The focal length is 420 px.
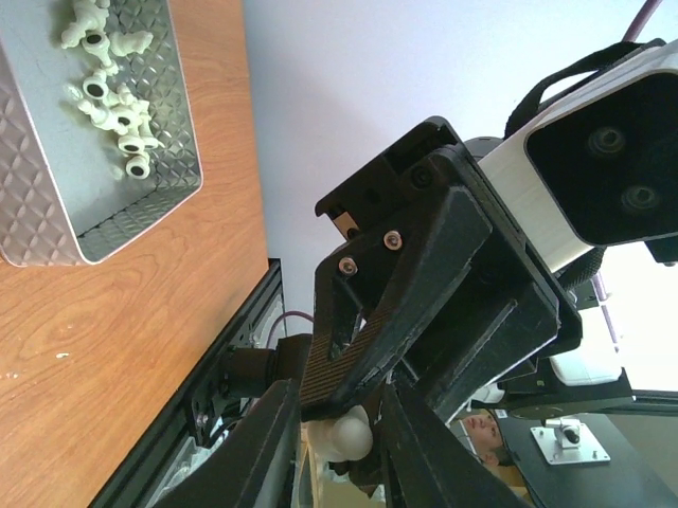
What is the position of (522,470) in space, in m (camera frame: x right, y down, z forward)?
(0.349, 0.402, 0.765)

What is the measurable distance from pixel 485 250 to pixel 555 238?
0.088ft

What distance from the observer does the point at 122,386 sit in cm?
34.1

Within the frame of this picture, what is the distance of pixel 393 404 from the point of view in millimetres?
81

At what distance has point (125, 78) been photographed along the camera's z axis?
34.0 cm

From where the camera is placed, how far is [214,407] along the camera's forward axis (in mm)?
493

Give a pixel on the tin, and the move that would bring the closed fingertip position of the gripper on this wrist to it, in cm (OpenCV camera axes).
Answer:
(42, 217), offset (-15.8, -5.5, 12.5)

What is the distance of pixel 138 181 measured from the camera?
35.8 centimetres

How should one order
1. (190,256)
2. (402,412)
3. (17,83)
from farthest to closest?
(190,256) > (17,83) > (402,412)

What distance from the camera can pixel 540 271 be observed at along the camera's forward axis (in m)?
0.144

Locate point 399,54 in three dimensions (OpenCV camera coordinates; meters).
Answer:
(0.107, -0.333, 0.684)

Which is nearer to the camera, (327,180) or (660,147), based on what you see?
(660,147)

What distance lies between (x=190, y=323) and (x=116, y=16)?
0.978 feet

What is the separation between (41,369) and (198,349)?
0.734 ft

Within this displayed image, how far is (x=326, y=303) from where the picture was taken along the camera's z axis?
5.50 inches

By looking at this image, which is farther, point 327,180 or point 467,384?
point 327,180

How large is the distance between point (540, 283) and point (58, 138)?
0.979ft

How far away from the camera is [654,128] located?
3.90 inches
